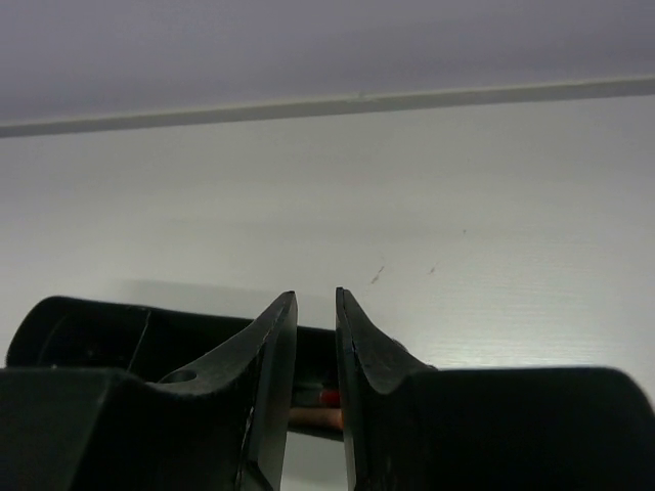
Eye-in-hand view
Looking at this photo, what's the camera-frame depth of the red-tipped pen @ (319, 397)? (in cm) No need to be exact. It's roughly 27 centimeters from the lens.
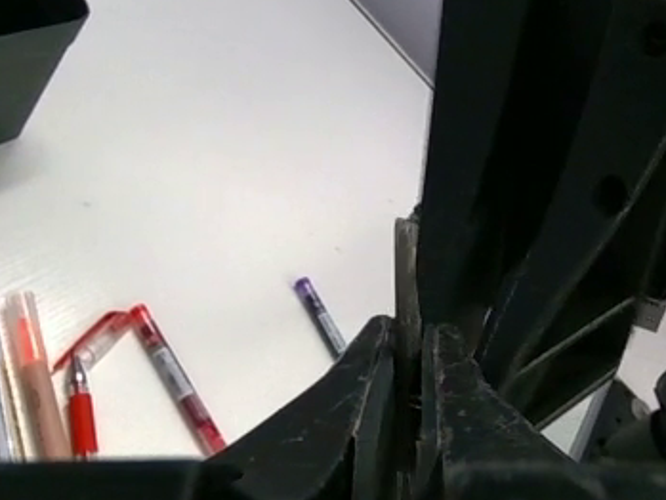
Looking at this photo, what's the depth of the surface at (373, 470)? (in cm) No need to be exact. It's roughly 9 centimeters from the lens.
